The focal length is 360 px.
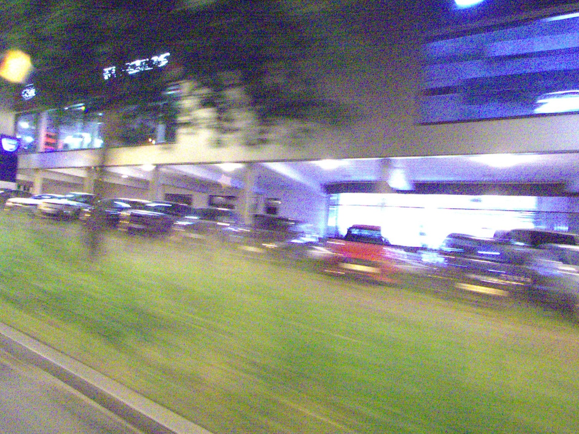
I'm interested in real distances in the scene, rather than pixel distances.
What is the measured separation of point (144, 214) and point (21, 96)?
269 inches

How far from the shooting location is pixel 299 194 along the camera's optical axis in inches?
1158

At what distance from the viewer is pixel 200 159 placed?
55.1 feet

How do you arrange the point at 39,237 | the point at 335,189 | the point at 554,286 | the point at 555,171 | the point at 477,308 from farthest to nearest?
the point at 335,189 > the point at 555,171 > the point at 554,286 > the point at 477,308 > the point at 39,237

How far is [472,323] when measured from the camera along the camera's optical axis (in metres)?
6.24

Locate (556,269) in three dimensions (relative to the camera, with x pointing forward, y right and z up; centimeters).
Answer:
(835, 598, -116)

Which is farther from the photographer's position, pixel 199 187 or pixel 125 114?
pixel 199 187

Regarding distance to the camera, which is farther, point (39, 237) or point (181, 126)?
point (181, 126)

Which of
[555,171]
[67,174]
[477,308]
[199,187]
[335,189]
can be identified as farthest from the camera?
[199,187]

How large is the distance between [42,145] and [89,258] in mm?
24524

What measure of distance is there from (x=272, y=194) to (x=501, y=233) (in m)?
19.8

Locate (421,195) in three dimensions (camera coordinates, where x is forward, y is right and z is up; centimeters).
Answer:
(2311, 829, 130)

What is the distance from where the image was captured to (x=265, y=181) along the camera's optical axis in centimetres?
2540

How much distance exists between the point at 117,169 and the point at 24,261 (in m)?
19.5

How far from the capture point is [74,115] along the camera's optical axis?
8189mm

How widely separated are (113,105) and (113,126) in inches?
11.6

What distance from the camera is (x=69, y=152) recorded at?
21.9m

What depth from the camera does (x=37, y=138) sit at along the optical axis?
948 inches

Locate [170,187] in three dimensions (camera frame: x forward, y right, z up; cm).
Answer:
(2902, -978, 238)

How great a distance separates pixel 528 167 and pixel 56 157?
85.6 feet

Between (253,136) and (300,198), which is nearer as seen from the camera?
(253,136)

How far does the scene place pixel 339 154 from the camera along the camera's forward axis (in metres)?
13.6

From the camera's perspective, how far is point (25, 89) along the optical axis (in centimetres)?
614
